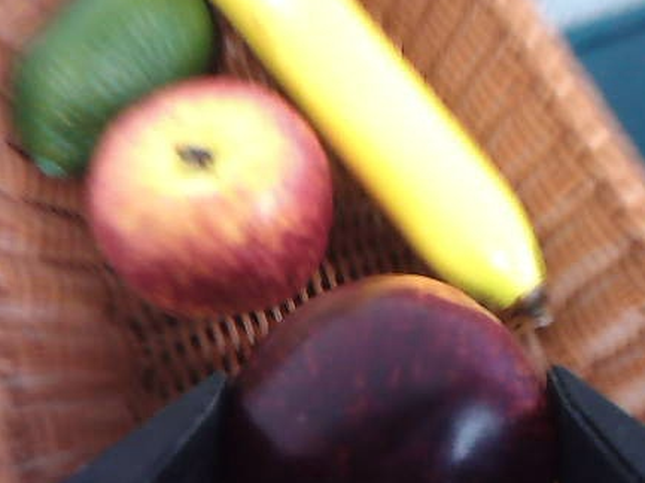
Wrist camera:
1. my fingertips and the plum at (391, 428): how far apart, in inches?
0.8
